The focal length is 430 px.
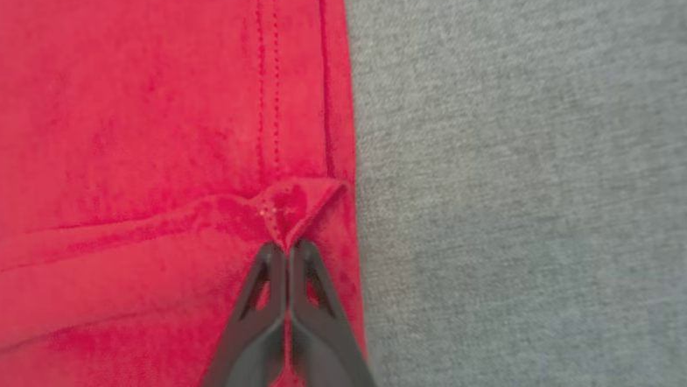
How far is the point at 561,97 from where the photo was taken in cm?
11.2

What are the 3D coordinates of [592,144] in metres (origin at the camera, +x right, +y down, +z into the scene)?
(0.058, -0.011, 0.112)

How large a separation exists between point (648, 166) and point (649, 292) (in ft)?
0.097

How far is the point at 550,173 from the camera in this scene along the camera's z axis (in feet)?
0.369

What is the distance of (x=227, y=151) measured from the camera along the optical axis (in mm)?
110

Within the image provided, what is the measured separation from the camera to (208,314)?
0.112 m

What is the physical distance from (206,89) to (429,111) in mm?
58

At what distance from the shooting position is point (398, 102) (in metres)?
0.114

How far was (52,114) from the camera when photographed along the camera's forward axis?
0.114 metres

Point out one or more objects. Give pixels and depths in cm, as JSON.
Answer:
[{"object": "garment", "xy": [59, 78], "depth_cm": 11.4}]

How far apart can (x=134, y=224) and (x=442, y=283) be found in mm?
84

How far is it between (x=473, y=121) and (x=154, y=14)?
8.8cm

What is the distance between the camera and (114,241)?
0.363 feet

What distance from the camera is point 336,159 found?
0.368 feet

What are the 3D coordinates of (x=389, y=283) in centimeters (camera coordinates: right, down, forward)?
(1.2, 2.4, 11.6)
